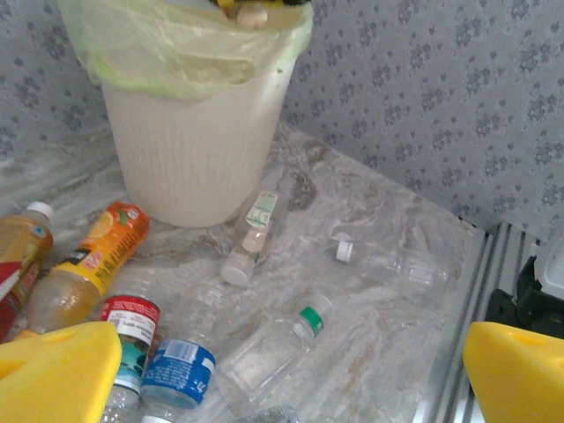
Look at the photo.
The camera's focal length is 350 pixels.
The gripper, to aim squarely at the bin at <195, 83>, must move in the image up.
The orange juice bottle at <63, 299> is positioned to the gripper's left.
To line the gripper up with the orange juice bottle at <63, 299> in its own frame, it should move 24.1 cm to the left and 16.9 cm down.
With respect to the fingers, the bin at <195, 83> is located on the left.
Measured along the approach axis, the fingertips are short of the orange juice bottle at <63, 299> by 21.7 cm.
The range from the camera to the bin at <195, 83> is 34.7 cm.
